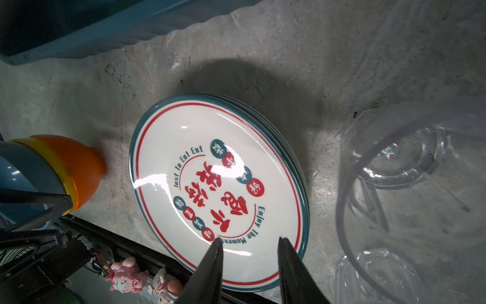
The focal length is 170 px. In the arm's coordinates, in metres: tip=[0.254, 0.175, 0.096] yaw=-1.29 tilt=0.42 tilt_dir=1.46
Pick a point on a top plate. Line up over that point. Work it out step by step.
Top plate: pixel (215, 184)
Spot straight below the gripper: (274, 191)
Error right in the image ≈ -0.065 m
Error up in the image ≈ -0.012 m, ignoring height (the point only appears above the landing spot because of the viewpoint)
Image right, in the arm's axes = (cos(yaw), sin(yaw)) = (cos(-1.29), sin(-1.29)) = (0.277, -0.961)
Image up, in the arm's axes = (-sin(yaw), cos(yaw)) = (0.961, 0.277)
Move = error right × image right + error up × image up = -0.065 × (0.277, -0.961) + (-0.012) × (0.961, 0.277) = (-0.030, 0.059) m
New position = tip + move = (0.254, 0.175) + (-0.030, 0.059) = (0.224, 0.234) m
Length of the move = √((-0.030)² + 0.059²) = 0.066 m
Lined up already (within 0.02 m)? 0.066 ≥ 0.02, so no
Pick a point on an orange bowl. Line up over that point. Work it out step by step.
Orange bowl: pixel (81, 159)
Spot straight below the gripper: (274, 191)
Error right in the image ≈ -0.280 m
Error up in the image ≈ -0.012 m, ignoring height (the point only appears above the landing spot because of the viewpoint)
Image right, in the arm's axes = (cos(yaw), sin(yaw)) = (cos(-1.29), sin(-1.29)) = (0.277, -0.961)
Image up, in the arm's axes = (-sin(yaw), cos(yaw)) = (0.961, 0.277)
Move = error right × image right + error up × image up = -0.280 × (0.277, -0.961) + (-0.012) × (0.961, 0.277) = (-0.089, 0.266) m
New position = tip + move = (0.254, 0.175) + (-0.089, 0.266) = (0.165, 0.441) m
Length of the move = √((-0.089)² + 0.266²) = 0.280 m
Lined up already (within 0.02 m)? 0.280 ≥ 0.02, so no
